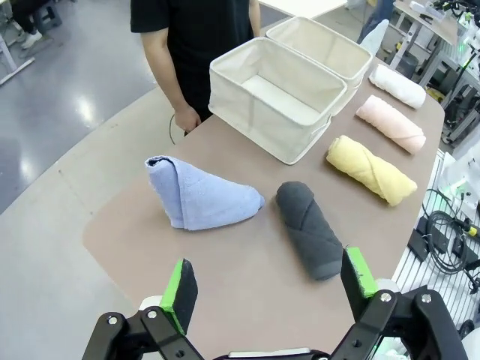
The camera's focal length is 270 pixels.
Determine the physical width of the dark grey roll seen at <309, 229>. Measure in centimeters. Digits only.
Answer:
8.1
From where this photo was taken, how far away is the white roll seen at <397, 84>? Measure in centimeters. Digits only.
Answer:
78.0
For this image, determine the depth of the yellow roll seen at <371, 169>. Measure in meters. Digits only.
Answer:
0.584
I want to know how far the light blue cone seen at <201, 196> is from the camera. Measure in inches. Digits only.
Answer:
17.8
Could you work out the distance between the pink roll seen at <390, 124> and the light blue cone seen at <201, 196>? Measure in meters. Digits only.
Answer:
0.580
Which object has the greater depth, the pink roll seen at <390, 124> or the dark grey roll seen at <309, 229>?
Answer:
pink roll
